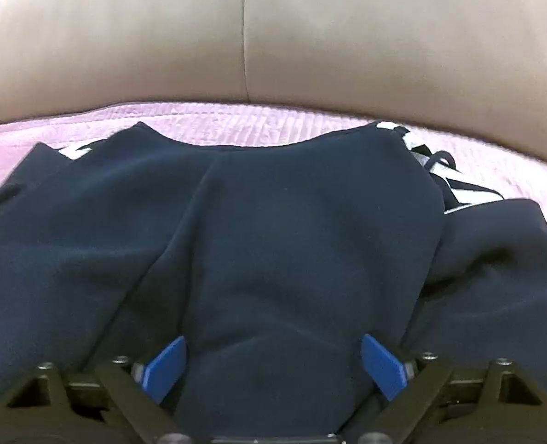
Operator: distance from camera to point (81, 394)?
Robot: I'd estimate 7.1 centimetres.
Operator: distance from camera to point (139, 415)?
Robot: I'd estimate 5.8 centimetres.
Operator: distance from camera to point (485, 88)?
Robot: I'd estimate 37.5 centimetres.
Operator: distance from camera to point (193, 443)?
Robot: I'd estimate 5.0 centimetres.
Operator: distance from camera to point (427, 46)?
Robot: I'd estimate 36.9 centimetres.
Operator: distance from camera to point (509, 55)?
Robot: I'd estimate 34.1 centimetres.
